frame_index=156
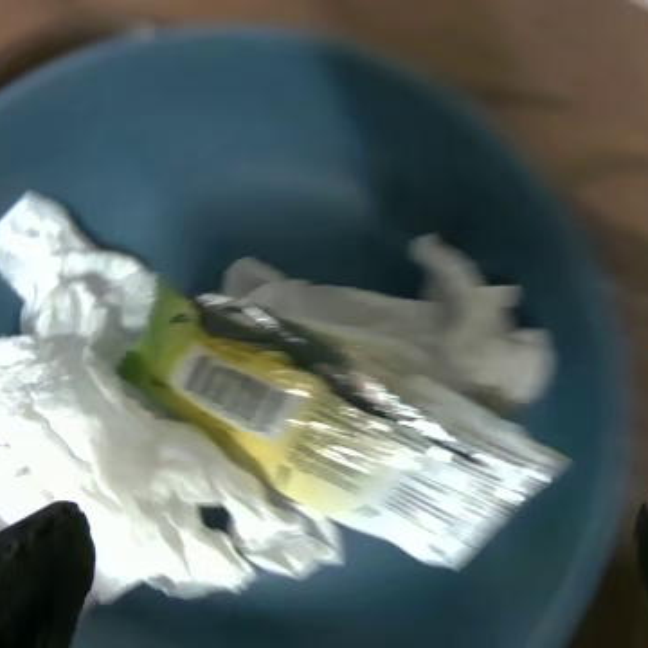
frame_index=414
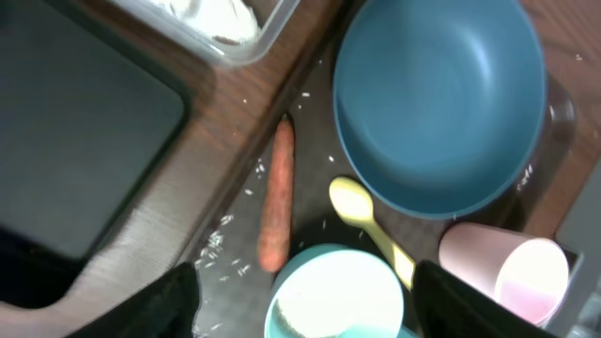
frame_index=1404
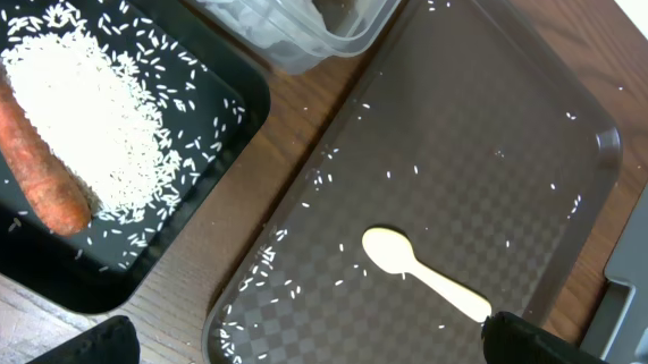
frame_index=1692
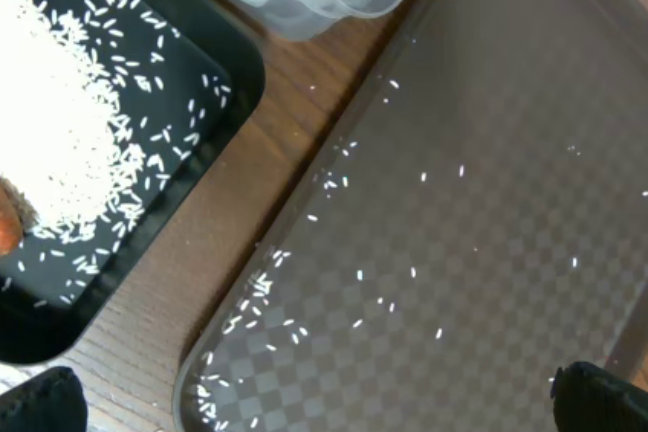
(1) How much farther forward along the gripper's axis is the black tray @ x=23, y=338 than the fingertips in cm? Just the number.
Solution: 11.9
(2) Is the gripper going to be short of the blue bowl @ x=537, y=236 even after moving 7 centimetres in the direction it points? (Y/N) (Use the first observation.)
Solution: Y
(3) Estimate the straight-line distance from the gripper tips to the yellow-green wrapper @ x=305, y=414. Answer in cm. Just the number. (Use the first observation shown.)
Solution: 6.1
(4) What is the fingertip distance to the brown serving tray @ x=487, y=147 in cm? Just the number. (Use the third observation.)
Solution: 32.2
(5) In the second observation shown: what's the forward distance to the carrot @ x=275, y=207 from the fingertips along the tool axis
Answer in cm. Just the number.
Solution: 14.2
